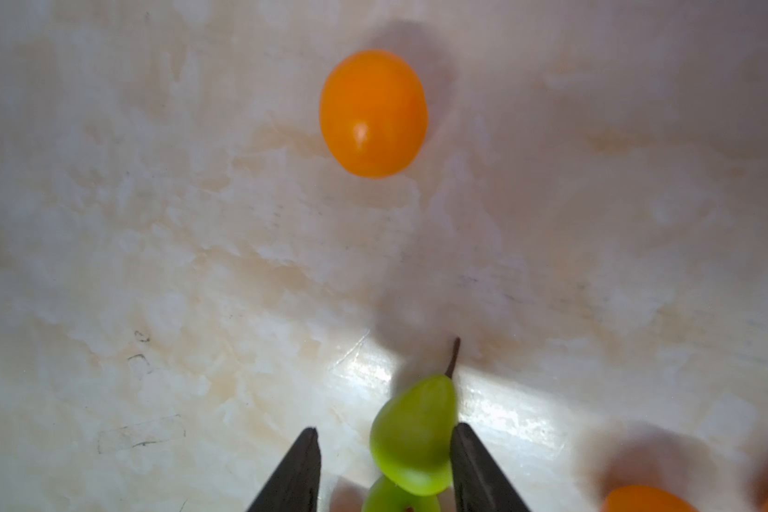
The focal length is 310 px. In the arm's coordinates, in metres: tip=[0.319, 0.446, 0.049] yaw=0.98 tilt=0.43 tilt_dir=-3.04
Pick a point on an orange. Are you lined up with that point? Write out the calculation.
Orange: pixel (374, 112)
Going straight down, the gripper lands at: (389, 425)
Gap right in the picture ≈ -0.002 m
Gap up in the picture ≈ 0.089 m
Picture right, in the arm's axes = (cos(yaw), sin(yaw)) = (cos(0.98), sin(0.98)) = (0.557, 0.830)
Picture up, in the arm's axes = (-sin(yaw), cos(yaw)) = (-0.830, 0.557)
Move = gap right · picture right + gap up · picture up = -0.002 · (0.557, 0.830) + 0.089 · (-0.830, 0.557) = (-0.075, 0.048) m
Goal = tip + move = (0.319, 0.446) + (-0.075, 0.048) = (0.244, 0.494) m
Distance to move = √((-0.075)² + 0.048²) = 0.089 m
Lined up (within 0.02 m)? 0.089 ≥ 0.02, so no
